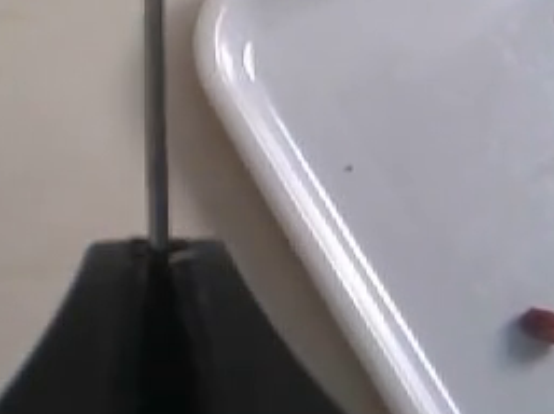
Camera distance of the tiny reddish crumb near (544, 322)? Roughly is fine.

approximately 0.29 m

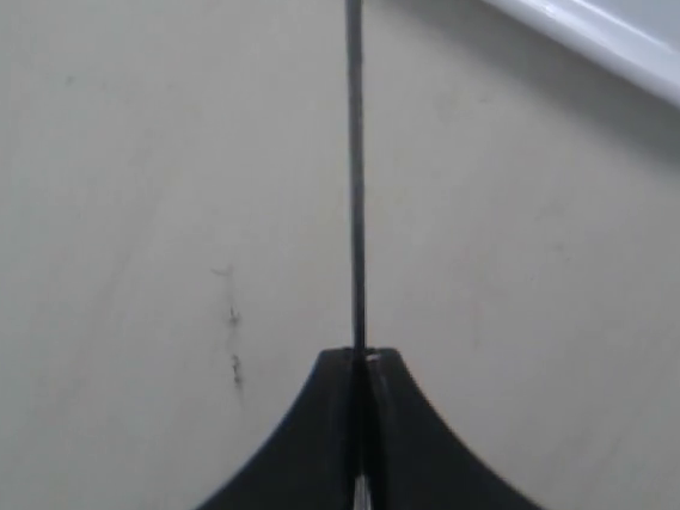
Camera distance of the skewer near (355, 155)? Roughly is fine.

approximately 0.24 m

